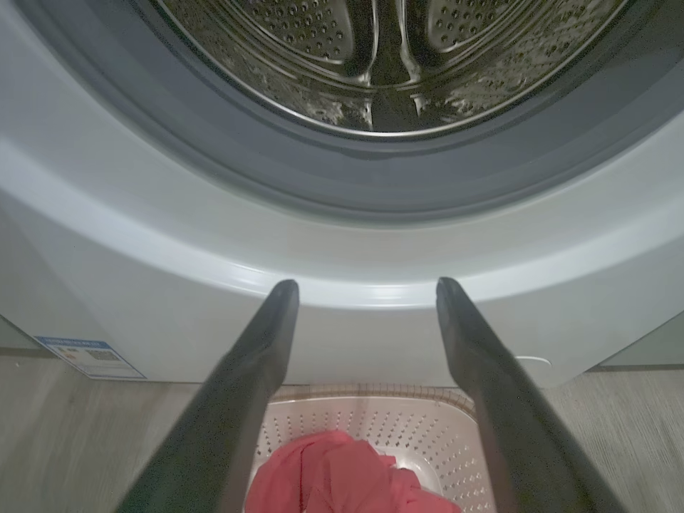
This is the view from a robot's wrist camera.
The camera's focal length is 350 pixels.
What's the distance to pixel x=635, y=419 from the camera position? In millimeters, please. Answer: 465 mm from the camera.
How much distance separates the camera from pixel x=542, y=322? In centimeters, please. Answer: Close to 29.9 cm.
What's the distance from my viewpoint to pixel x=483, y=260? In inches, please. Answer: I'd estimate 10.2 in.
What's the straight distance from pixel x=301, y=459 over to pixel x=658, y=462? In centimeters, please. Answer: About 51.0 cm apart.
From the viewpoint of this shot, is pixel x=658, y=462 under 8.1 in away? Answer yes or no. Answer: No.
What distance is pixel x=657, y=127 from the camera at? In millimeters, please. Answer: About 171 mm.
